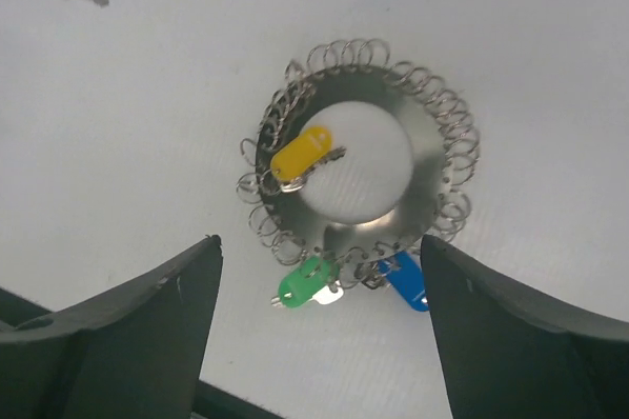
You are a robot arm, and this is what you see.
[request] If some code reports x(the green-tagged key at (305, 281)) < x(the blue-tagged key at (405, 277)) for this photo, which way across the image, left or right, does its x-axis run?
[reply] right
[request] If the blue-tagged key at (405, 277) is to end up where the green-tagged key at (305, 281) is now, must it go right or left in the camera view?
[reply] left
[request] In a top-to-bottom list of what's in the photo, would the yellow-tagged key at (298, 156) be placed ahead of the green-tagged key at (305, 281)?
[reply] yes
[request] A graduated filter darkens the photo progressively toward its bottom edge. Which of the green-tagged key at (305, 281) or the yellow-tagged key at (298, 156) gets darkened more?
[reply] the green-tagged key
